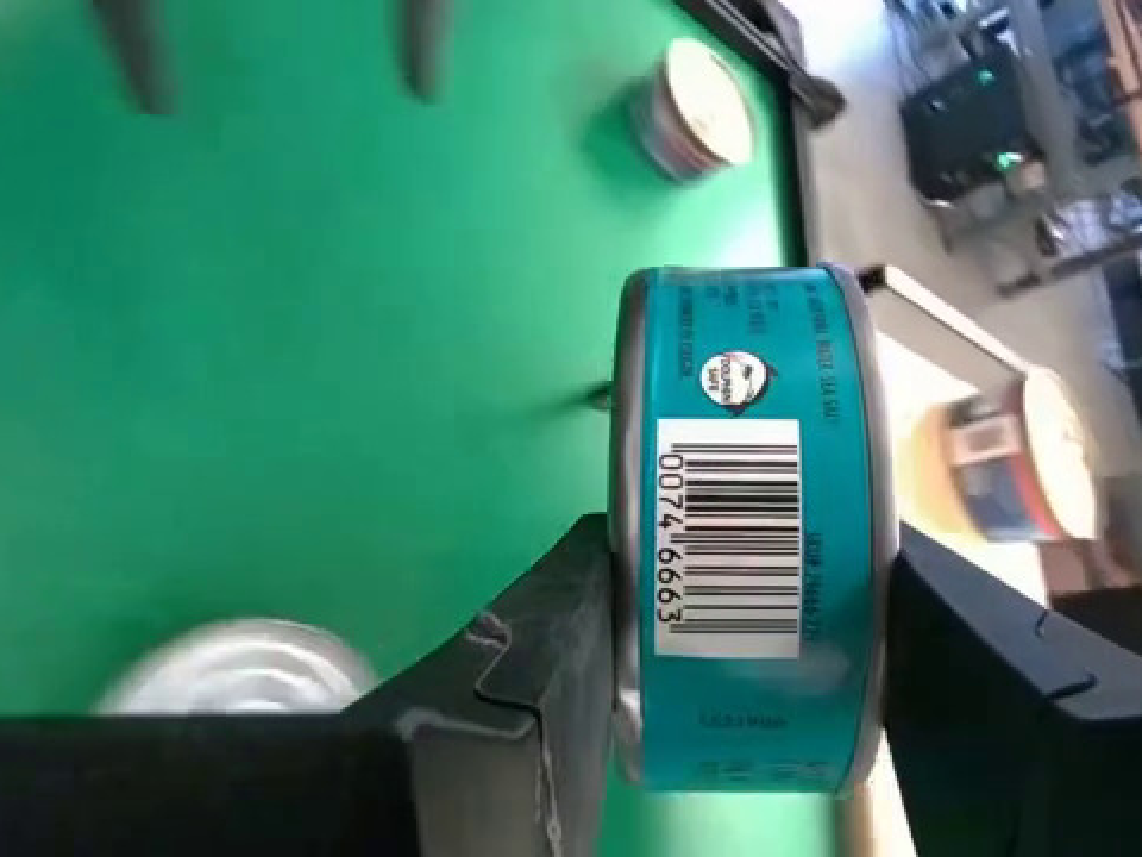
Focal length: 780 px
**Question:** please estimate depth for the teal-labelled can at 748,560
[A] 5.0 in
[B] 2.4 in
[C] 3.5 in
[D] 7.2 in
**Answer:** [C] 3.5 in

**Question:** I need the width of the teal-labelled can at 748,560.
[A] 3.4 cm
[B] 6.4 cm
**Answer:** [A] 3.4 cm

